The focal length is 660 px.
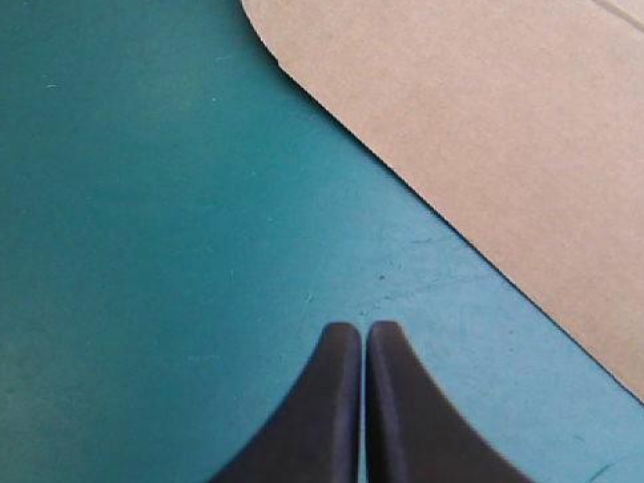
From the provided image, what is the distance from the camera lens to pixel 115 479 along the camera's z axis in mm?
230

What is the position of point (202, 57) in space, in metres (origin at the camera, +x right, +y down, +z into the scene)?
(-0.053, -0.082, 0.293)

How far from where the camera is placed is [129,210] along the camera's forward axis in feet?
0.880

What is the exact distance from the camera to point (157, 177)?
0.272m

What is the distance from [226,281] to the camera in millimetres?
251

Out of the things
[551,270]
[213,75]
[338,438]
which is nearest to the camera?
[338,438]

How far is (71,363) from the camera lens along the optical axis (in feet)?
0.811

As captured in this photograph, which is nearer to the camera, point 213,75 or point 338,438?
point 338,438

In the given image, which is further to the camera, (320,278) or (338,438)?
(320,278)

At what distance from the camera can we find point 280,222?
0.845 ft

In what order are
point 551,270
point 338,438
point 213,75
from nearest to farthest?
point 338,438 < point 551,270 < point 213,75

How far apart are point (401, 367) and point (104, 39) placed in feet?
0.847

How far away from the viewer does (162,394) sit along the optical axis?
239 millimetres

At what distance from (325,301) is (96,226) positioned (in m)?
0.098

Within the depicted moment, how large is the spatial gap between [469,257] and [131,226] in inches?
5.22

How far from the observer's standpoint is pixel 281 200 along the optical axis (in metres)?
0.261

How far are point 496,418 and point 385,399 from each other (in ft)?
0.465

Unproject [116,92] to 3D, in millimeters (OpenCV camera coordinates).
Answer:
(-90, -66, 291)

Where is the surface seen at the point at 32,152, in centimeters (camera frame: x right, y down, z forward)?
(-12.3, -3.8, 28.5)

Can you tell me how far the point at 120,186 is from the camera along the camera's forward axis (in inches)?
10.75

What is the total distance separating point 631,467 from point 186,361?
151 millimetres

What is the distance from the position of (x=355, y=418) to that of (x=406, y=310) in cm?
14.6

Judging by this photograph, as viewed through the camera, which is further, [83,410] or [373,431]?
[83,410]
